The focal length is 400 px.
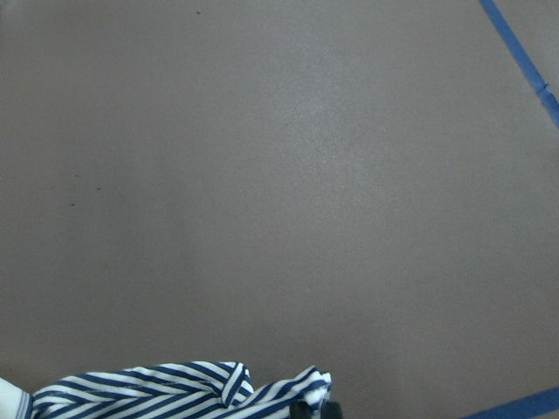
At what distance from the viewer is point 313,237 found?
250 mm

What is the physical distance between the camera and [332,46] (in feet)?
0.994

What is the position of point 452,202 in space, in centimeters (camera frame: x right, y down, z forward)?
(10.7, -0.3, 25.2)

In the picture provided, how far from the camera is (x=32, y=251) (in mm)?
257

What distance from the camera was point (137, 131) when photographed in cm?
28.6

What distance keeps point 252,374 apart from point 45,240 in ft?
0.517

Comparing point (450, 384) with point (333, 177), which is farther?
point (333, 177)

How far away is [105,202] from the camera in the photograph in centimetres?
26.7

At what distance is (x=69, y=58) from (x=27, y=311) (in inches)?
7.63

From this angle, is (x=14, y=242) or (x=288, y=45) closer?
(x=14, y=242)

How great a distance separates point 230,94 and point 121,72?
8.8 centimetres

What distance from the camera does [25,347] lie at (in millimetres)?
236

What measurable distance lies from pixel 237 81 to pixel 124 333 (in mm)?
186

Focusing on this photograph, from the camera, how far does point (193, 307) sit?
238mm

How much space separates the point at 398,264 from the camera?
24.0 cm

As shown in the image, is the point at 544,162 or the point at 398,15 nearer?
the point at 544,162

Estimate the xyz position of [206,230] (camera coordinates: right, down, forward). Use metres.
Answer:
(-0.047, 0.014, 0.255)

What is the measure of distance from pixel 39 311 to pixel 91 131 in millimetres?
126

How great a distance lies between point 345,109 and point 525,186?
0.125m

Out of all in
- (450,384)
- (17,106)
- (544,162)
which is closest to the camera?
(450,384)

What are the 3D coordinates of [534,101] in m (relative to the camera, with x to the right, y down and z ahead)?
(0.173, -0.073, 0.274)

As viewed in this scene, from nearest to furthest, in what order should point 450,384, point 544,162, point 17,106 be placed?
point 450,384
point 544,162
point 17,106

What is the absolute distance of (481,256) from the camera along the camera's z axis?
0.784 ft
